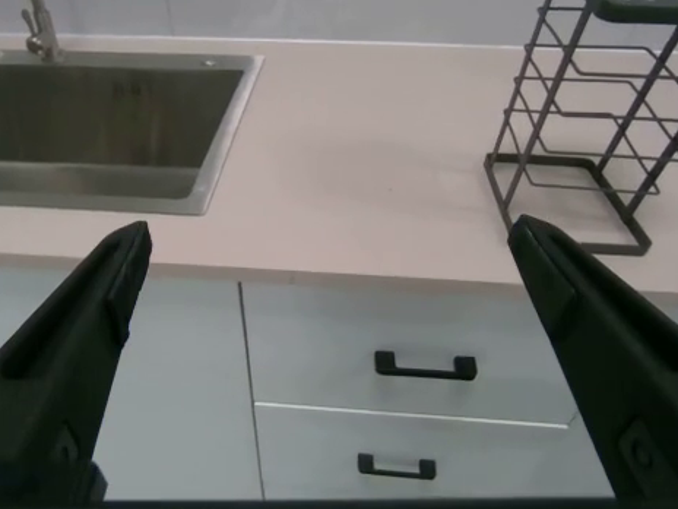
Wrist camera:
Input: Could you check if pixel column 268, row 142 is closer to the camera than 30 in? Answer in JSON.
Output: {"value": true}
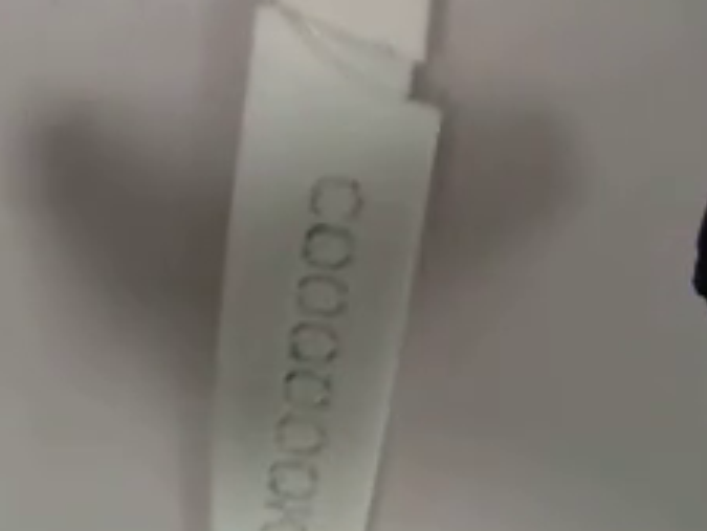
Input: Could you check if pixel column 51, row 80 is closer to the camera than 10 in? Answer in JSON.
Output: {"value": true}
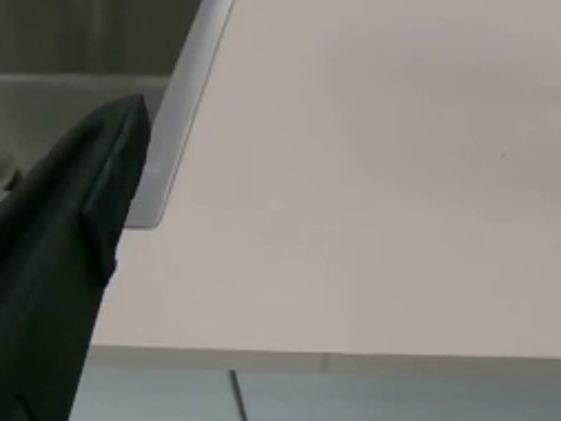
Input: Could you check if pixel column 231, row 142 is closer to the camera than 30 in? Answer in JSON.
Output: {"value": true}
